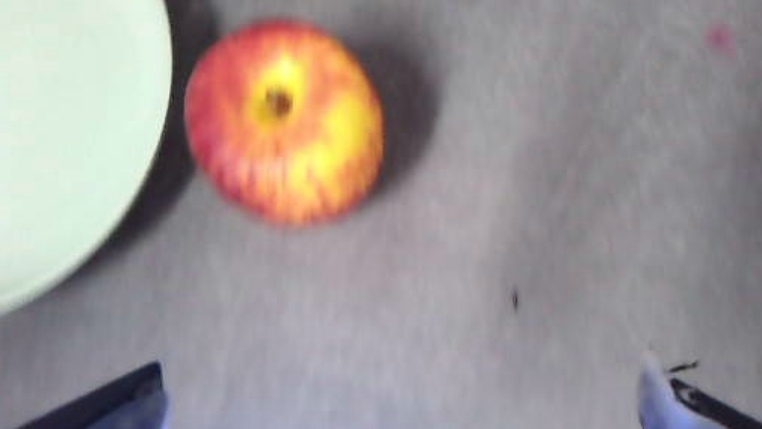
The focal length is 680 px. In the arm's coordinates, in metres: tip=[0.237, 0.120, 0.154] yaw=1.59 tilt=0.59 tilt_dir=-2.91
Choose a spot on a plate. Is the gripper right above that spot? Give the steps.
Plate: pixel (46, 53)
Where the gripper would land: (456, 387)
Error right in the picture: about -0.190 m
Error up in the picture: about 0.152 m
Picture right, in the arm's axes = (cos(yaw), sin(yaw)) = (cos(1.59), sin(1.59)) = (-0.019, 1.000)
Picture up, in the arm's axes = (-sin(yaw), cos(yaw)) = (-1.000, -0.019)
Move = error right * picture right + error up * picture up = -0.190 * (-0.019, 1.000) + 0.152 * (-1.000, -0.019) = (-0.148, -0.193) m
New position = tip + move = (0.237, 0.120) + (-0.148, -0.193) = (0.089, -0.073) m
Length of the move = sqrt((-0.148)^2 + (-0.193)^2) = 0.243 m
Lined up (within 0.02 m)? 0.243 >= 0.02, so no
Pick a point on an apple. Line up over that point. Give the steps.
Apple: pixel (284, 129)
Where the gripper would land: (456, 387)
Error right in the picture: about -0.055 m
Error up in the picture: about 0.087 m
Picture right, in the arm's axes = (cos(yaw), sin(yaw)) = (cos(1.59), sin(1.59)) = (-0.019, 1.000)
Picture up, in the arm's axes = (-sin(yaw), cos(yaw)) = (-1.000, -0.019)
Move = error right * picture right + error up * picture up = -0.055 * (-0.019, 1.000) + 0.087 * (-1.000, -0.019) = (-0.086, -0.057) m
New position = tip + move = (0.237, 0.120) + (-0.086, -0.057) = (0.151, 0.063) m
Length of the move = sqrt((-0.086)^2 + (-0.057)^2) = 0.103 m
Already lined up (within 0.02 m)? 0.103 >= 0.02, so no
